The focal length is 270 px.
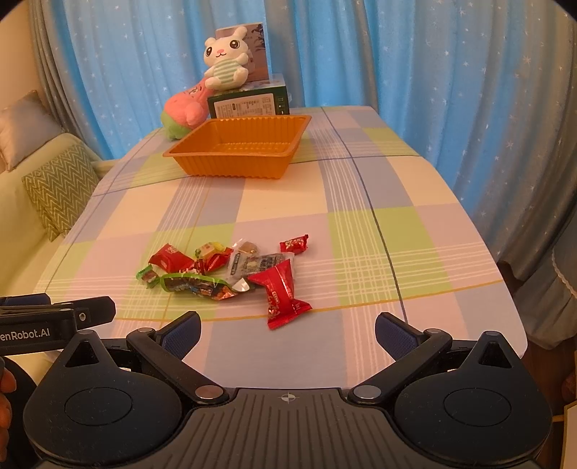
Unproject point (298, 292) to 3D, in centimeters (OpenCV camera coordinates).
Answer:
(1.2, 5.2, 32.2)

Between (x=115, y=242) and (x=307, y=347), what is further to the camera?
(x=115, y=242)

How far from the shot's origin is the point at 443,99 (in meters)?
0.705

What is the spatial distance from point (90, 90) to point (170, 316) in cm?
147.2

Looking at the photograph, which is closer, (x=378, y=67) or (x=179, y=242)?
(x=179, y=242)

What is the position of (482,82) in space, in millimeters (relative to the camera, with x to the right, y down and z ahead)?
(687, -591, 626)

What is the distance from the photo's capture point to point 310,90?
86.5 centimetres

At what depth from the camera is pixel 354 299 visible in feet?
1.001

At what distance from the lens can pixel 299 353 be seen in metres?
0.266

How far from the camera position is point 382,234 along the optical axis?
0.375 metres

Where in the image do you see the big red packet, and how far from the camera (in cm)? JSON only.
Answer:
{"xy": [283, 292], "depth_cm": 28.5}

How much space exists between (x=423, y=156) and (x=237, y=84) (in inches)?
28.33

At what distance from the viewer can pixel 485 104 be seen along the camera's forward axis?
0.682 metres

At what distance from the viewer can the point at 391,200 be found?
42.9 cm

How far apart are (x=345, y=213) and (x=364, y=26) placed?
66.8 cm

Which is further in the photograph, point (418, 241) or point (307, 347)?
point (418, 241)

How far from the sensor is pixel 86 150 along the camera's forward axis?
44.71 inches

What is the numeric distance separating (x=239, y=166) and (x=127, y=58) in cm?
104.3
